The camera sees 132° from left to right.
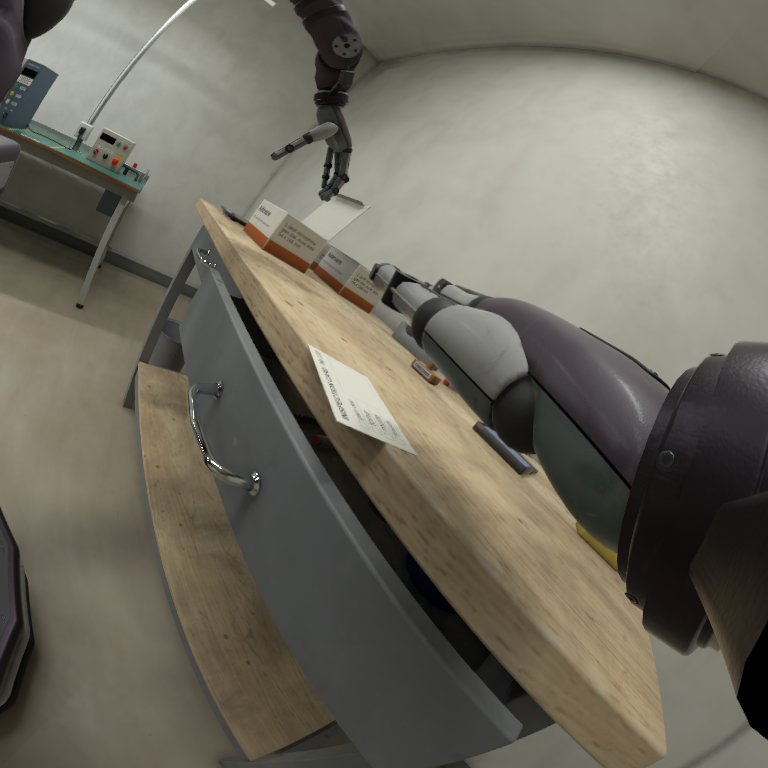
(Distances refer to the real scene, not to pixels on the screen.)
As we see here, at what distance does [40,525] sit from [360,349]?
101.8 cm

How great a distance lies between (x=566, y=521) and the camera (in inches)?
15.79

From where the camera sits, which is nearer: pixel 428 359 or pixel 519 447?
pixel 519 447

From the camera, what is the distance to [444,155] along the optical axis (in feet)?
3.964

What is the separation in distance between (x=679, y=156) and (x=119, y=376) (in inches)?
94.97

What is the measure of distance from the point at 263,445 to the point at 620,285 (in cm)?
91.2

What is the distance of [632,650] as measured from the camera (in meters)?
0.157

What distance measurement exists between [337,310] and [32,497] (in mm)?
1046

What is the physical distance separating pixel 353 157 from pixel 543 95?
111.2cm

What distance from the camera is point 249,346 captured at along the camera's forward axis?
12.72 inches

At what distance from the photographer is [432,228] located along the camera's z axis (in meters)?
1.141

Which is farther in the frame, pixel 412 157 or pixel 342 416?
pixel 412 157

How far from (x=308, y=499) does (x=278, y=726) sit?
25.51 inches

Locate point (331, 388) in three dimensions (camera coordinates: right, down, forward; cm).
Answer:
(-3.9, 0.3, 24.9)

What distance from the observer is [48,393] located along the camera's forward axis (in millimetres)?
823

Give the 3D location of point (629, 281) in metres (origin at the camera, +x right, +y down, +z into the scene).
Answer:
(0.654, -0.273, 0.694)

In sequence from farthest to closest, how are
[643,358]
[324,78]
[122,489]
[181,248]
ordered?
[181,248]
[122,489]
[643,358]
[324,78]

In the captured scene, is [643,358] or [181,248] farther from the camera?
[181,248]

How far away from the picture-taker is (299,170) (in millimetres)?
2035

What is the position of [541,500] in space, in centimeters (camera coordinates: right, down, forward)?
(21.8, 16.1, 40.8)

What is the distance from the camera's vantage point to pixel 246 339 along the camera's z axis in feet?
1.091

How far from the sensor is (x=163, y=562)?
570mm

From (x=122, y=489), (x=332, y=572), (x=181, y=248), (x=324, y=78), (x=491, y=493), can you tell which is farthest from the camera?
(x=181, y=248)
